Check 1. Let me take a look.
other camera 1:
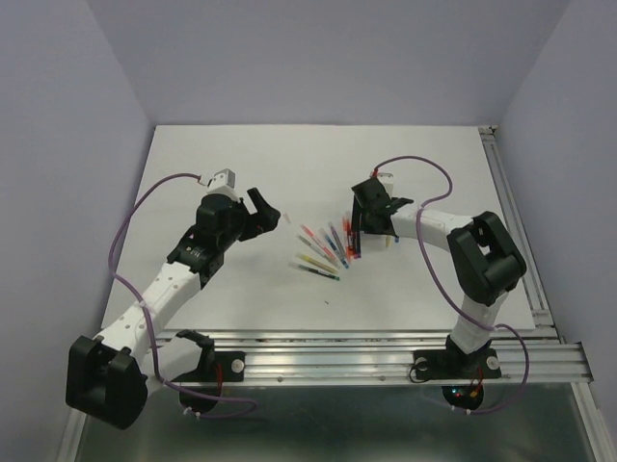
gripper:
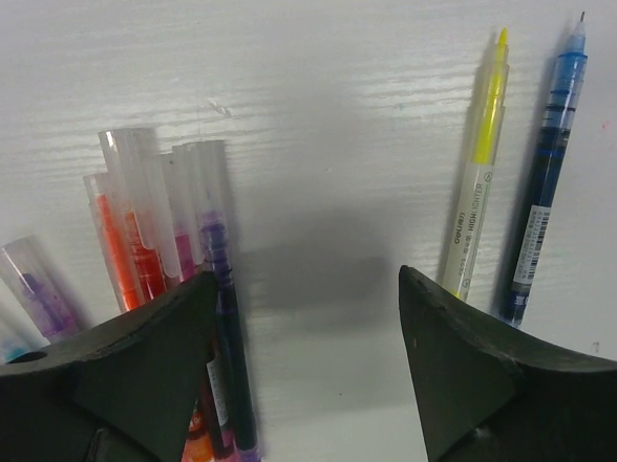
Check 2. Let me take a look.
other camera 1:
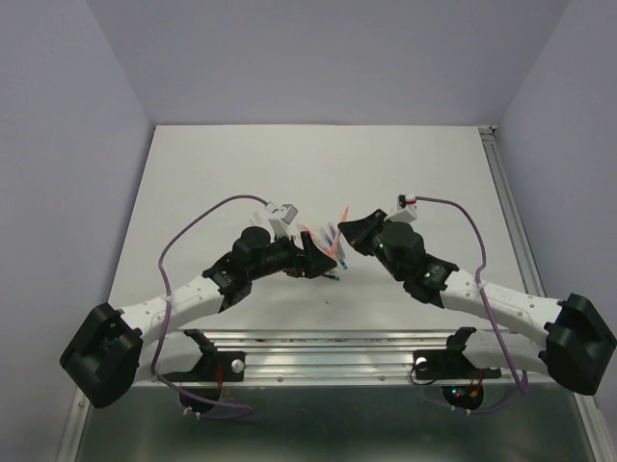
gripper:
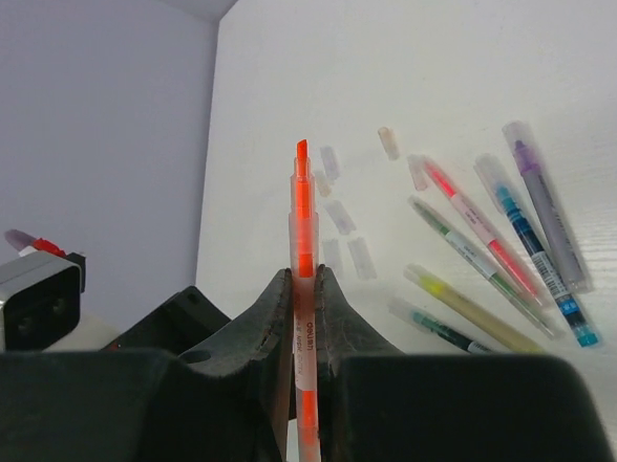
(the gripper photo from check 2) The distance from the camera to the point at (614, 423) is 22 centimetres.
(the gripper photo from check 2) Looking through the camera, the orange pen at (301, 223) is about 14 centimetres away.
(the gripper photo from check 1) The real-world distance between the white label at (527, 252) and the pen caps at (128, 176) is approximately 15 centimetres.
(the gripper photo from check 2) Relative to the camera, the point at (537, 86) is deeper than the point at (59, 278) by 7 centimetres.
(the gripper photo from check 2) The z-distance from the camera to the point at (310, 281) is 13 centimetres.
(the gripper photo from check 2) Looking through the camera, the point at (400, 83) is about 38 centimetres away.
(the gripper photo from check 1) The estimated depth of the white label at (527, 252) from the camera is 15 centimetres.
